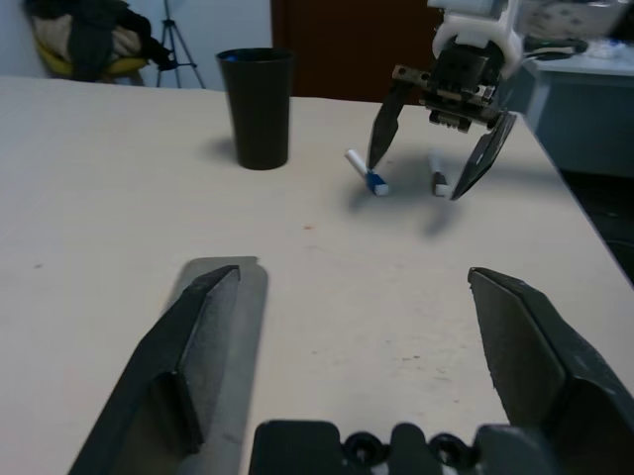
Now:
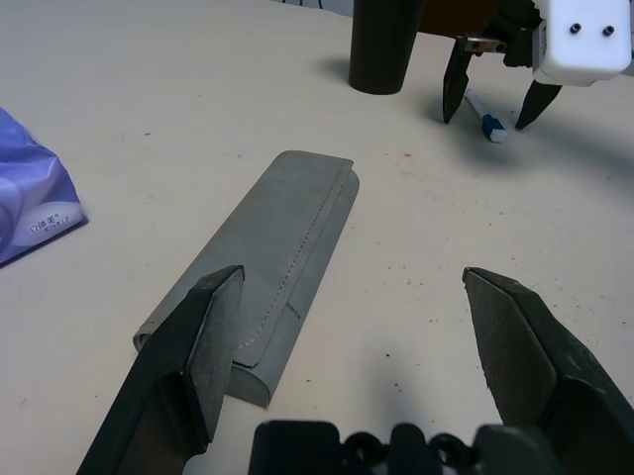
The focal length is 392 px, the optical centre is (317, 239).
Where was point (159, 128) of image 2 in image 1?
[48, 258]
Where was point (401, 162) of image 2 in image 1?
[304, 237]
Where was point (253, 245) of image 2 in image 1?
hidden
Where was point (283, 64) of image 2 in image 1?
[170, 156]
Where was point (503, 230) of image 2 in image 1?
[409, 283]
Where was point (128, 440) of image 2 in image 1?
on the gripper
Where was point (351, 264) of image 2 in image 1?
[278, 362]
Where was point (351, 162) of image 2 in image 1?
[255, 258]
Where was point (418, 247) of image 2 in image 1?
[338, 324]
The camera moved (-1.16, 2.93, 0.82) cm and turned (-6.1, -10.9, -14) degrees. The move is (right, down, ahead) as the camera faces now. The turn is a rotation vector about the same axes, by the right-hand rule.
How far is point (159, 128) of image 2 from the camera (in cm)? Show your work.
Same point in image 1: (48, 258)
Lens distortion: small
Corrected for the turn = (48, 258) rotated by (6.1, 10.9, 14) degrees = (152, 166)
Parallax in y = 166 - 128 = 38 px
Pixels from centre = 166 - 239 = -73 px
Depth = (focal length * move down - pixels from centre * move ahead) / parallax = (392 * 2.93 - (-73) * 0.82) / 38 = (1148.56 - (-59.86)) / 38 = 1208.42 / 38 = 31.8 cm
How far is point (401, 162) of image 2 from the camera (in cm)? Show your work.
Same point in image 1: (304, 237)
Lens distortion: small
Corrected for the turn = (304, 237) rotated by (6.1, 10.9, 14) degrees = (385, 201)
Parallax in y = 201 - 162 = 39 px
Pixels from centre = 201 - 239 = -38 px
Depth = (focal length * move down - pixels from centre * move ahead) / parallax = (392 * 2.93 - (-38) * 0.82) / 39 = (1148.56 - (-31.16)) / 39 = 1179.72 / 39 = 30.2 cm
